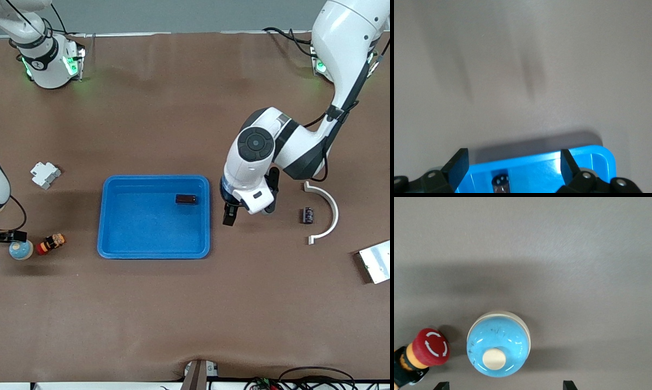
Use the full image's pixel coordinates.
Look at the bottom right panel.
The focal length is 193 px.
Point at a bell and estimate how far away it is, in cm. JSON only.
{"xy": [499, 349], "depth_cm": 16.7}
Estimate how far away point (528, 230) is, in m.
0.177
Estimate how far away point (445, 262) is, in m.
0.186
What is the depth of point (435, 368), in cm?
21.6
